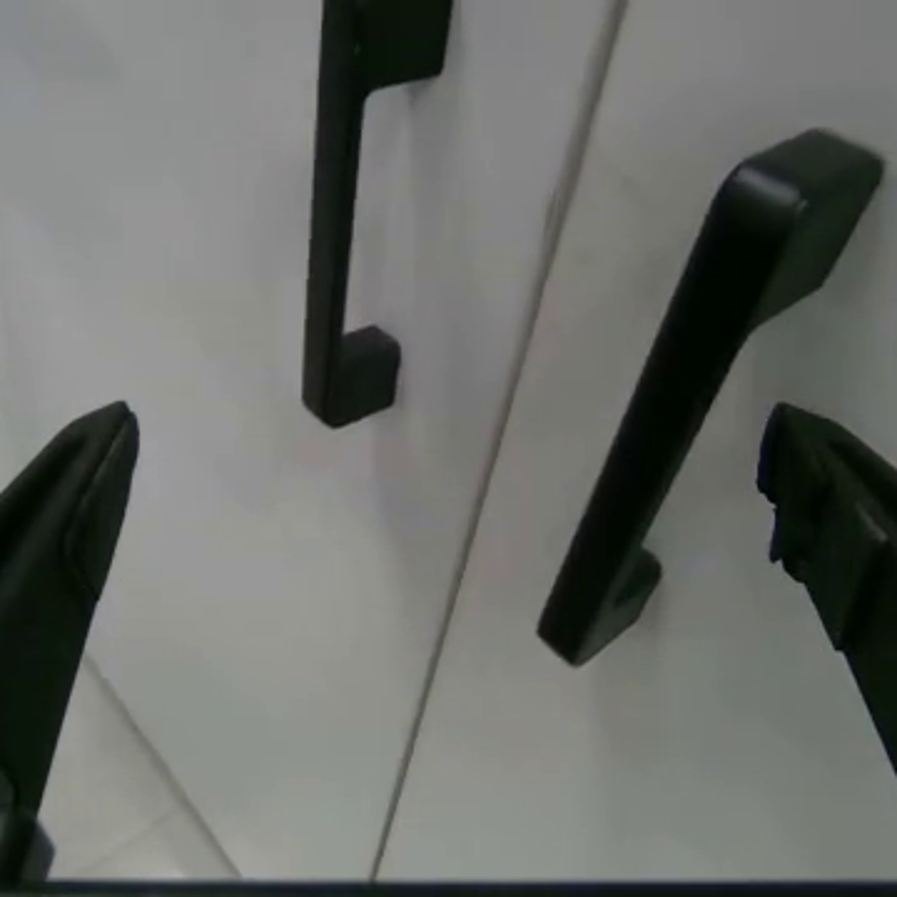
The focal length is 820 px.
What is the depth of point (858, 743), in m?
0.129
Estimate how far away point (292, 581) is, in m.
0.294
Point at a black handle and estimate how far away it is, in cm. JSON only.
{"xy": [791, 200], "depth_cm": 8.6}
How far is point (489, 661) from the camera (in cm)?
20.7
